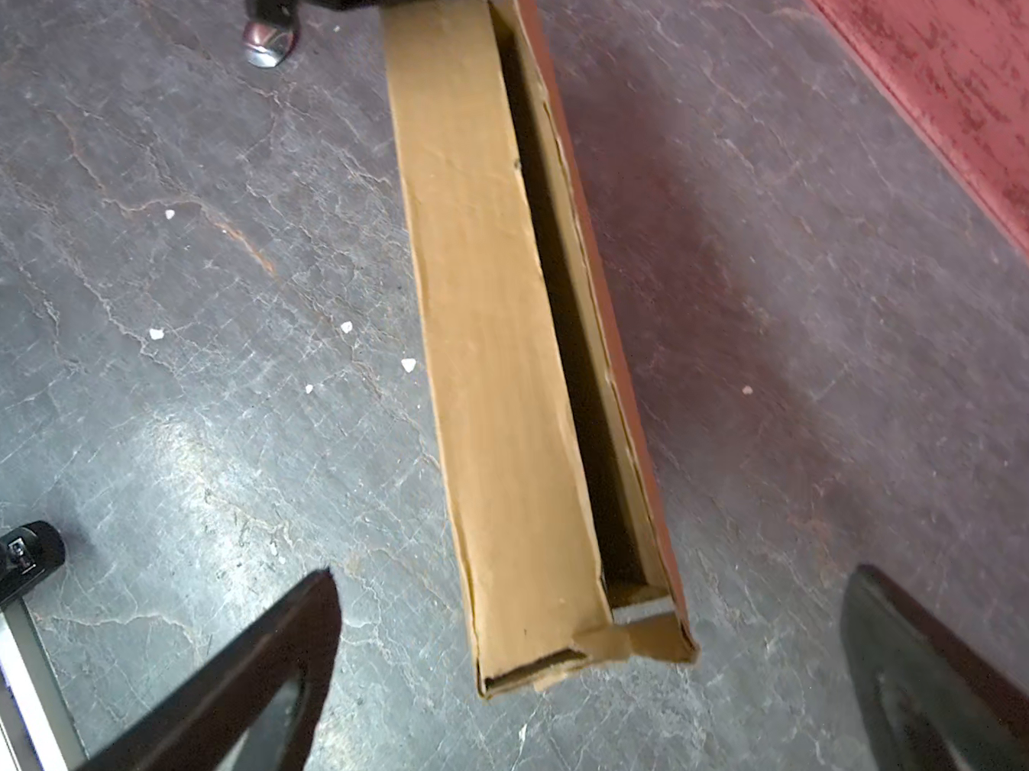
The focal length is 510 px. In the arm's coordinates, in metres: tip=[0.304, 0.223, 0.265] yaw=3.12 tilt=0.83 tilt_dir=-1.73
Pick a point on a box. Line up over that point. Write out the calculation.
Box: at (569, 577)
Where the gripper would land: (546, 563)
Gap right in the image ≈ 0.008 m
Gap up in the image ≈ -0.005 m
Image right, in the arm's axes = (cos(yaw), sin(yaw)) = (cos(3.12), sin(3.12)) = (-1.000, 0.022)
Image up, in the arm's axes = (-sin(yaw), cos(yaw)) = (-0.022, -1.000)
Move = gap right × image right + gap up × image up = 0.008 × (-1.000, 0.022) + (-0.005) × (-0.022, -1.000) = (-0.008, 0.005) m
New position = tip + move = (0.304, 0.223) + (-0.008, 0.005) = (0.296, 0.228) m
Length of the move = √((-0.008)² + 0.005²) = 0.009 m
Already lined up (within 0.02 m)? 0.009 < 0.02, so yes
